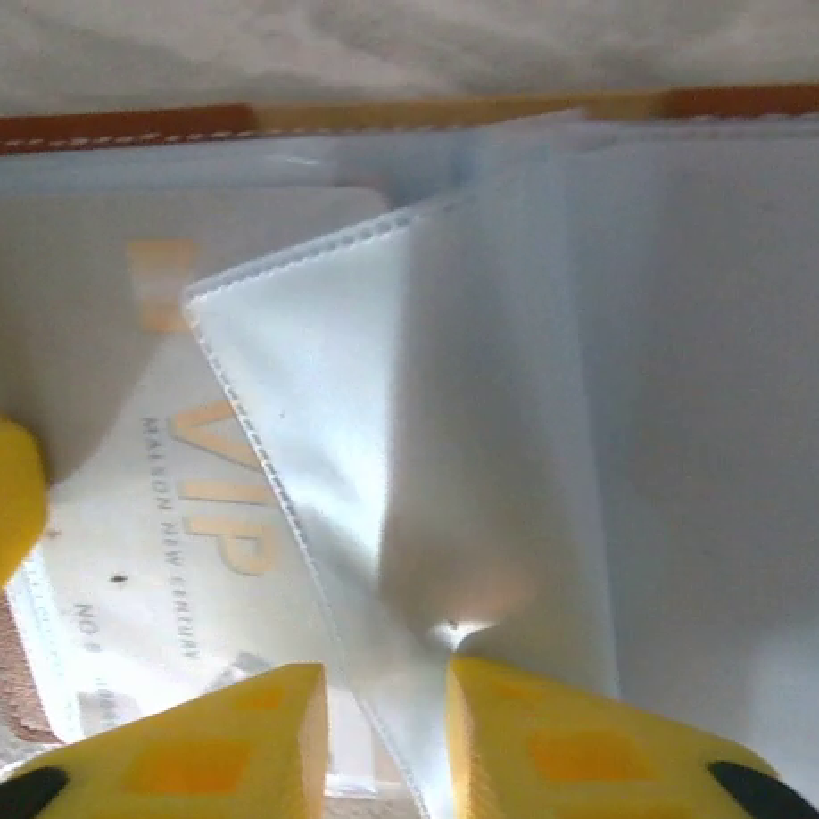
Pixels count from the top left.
[request] Does the end effector have to travel left to line up with the exposed pale silver-white credit card @ [166, 537]? Yes or no?
[reply] Yes
[request] Give me the depth of the exposed pale silver-white credit card @ [166, 537].
[reply] It's 102 mm away.
[request] Give the up/down error between the gripper's forward axis and the exposed pale silver-white credit card @ [166, 537], measured in the wrist camera view.
[reply] Looks like 14 mm up.
